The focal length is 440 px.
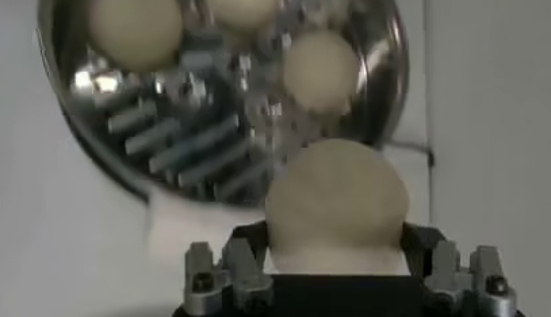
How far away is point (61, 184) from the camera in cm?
49.0

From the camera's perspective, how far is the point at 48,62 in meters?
0.30

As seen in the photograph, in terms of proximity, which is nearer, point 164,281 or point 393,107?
point 393,107

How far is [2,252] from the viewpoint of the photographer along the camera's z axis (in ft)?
1.52

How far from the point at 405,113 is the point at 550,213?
25.8cm

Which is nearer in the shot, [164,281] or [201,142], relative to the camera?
[201,142]

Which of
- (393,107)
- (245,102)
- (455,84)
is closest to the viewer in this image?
(393,107)

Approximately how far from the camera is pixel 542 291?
41.7 centimetres

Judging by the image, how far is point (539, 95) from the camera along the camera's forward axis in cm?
44.6

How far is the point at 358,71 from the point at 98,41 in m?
0.23

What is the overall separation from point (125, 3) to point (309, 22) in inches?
7.06

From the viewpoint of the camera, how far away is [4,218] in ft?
1.54

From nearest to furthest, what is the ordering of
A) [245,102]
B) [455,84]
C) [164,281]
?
[245,102] → [164,281] → [455,84]

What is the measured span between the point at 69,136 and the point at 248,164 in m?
0.23

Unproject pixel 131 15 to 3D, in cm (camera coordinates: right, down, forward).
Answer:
(-11.5, -11.5, 35.9)

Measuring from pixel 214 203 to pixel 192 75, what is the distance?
0.443 ft

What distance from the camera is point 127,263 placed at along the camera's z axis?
0.49 m

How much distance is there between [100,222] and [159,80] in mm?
186

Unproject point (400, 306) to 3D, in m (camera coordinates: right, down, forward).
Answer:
(0.043, 0.050, 0.151)

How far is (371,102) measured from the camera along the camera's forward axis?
40.2 cm

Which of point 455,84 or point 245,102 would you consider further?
point 455,84

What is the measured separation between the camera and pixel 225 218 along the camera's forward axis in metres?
0.33

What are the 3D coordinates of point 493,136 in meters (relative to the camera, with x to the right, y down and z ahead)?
(0.262, -0.027, 0.510)
